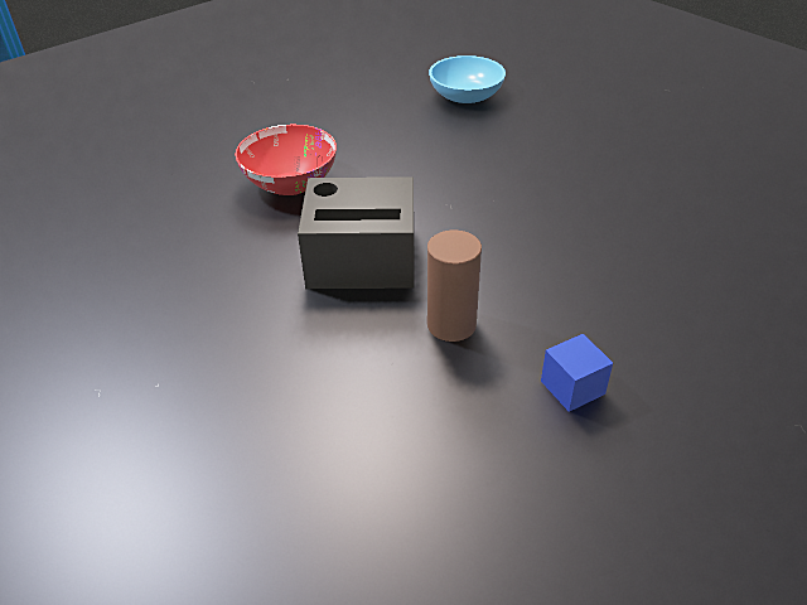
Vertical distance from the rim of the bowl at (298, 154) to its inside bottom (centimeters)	4
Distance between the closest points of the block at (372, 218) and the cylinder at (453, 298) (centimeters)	4
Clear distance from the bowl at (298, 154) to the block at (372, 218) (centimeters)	4
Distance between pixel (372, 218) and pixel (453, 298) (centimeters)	12
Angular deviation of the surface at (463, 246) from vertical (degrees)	90
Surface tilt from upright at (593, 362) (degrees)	90
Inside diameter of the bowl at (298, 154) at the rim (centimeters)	10
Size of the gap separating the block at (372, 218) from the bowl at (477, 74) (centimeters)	24
